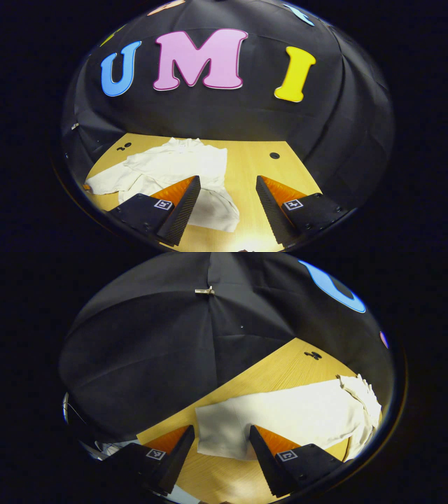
distance between pixel (x=192, y=332) and the black cloth wall at (x=140, y=357) (m):
0.269
distance between pixel (x=162, y=317) and the white garment at (x=297, y=413) (m):
0.569
distance between pixel (x=299, y=339) and pixel (x=285, y=315) (m):
0.167
distance between pixel (x=250, y=412) and pixel (x=175, y=319) (m):
0.481
the black cloth wall at (x=140, y=357) distance from lens (m):
0.381
viewer distance to pixel (x=192, y=332) (m):
0.450
pixel (x=273, y=331) vs the white garment at (x=297, y=413) closest:
white garment at (x=297, y=413)
depth of pixel (x=250, y=412) (m):
0.180
